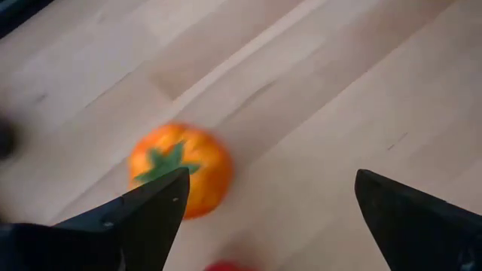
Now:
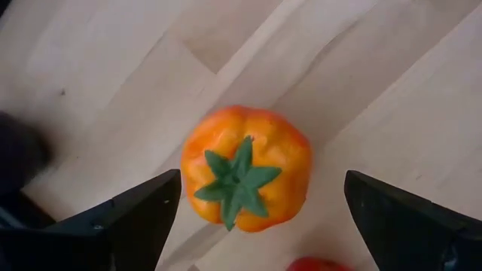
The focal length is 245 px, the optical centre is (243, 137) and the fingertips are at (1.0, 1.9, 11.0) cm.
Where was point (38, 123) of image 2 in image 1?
[11, 119]
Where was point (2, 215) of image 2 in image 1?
out of view
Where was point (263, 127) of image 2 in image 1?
[194, 136]
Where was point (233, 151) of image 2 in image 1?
[168, 150]
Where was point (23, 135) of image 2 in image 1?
out of view
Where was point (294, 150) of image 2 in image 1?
[213, 153]
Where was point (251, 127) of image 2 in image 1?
[186, 135]
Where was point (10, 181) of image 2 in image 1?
out of view
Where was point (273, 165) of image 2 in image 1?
[195, 162]
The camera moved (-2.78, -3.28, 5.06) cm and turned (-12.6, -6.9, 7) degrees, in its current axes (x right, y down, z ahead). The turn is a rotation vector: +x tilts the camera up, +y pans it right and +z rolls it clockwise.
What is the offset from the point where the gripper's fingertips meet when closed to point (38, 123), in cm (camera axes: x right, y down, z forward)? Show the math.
Match in image 1: (11, 119)
Lens distortion: small
Corrected for the turn = (11, 119) rotated by (12.6, 6.9, -7) degrees = (53, 93)
Shift in y = 93 - 123 = -30 px
Pixels from centre = 93 - 137 = -44 px
Depth = (focal length · move down - pixels from centre · move ahead) / shift = (245 · (-3.28) - (-44) · 5.06) / (-30) = (-803.6 - (-222.64)) / (-30) = -580.96 / (-30) = 19.4 cm
Right of the camera ≈ -16.5 cm
Down from the camera ≈ -1.1 cm
Offset = (right, down, depth) - fingertips = (-16.5, -1.1, 19.4) - (1.0, 1.9, 11.0) = (-17.5, -3.0, 8.4) cm
Between the fingers? no
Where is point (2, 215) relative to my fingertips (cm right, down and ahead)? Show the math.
Match in image 1: out of view, so can't triangulate
Depth by eye ≈ 19.9 cm
Right of the camera ≈ -19.8 cm
Down from the camera ≈ 6.4 cm
Offset = (right, down, depth) - fingertips = (-19.8, 6.4, 19.9) - (1.0, 1.9, 11.0) = (-20.8, 4.5, 8.9) cm
Between the fingers? no
